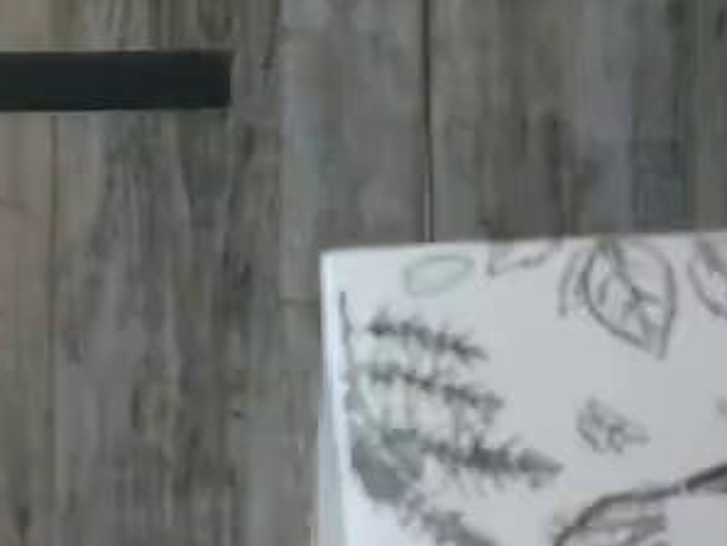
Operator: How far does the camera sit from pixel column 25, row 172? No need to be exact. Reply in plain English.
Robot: The depth of pixel column 25, row 172 is 47 centimeters.
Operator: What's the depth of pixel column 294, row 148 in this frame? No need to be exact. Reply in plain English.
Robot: The distance between the lens and pixel column 294, row 148 is 48 centimeters.
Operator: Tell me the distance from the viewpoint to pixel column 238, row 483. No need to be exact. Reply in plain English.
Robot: The camera is separated from pixel column 238, row 483 by 47 centimeters.
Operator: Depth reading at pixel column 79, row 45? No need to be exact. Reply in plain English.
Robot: From the lens, pixel column 79, row 45 is about 48 centimeters away.
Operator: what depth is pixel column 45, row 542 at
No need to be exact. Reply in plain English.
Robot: From the lens, pixel column 45, row 542 is about 46 centimeters away.
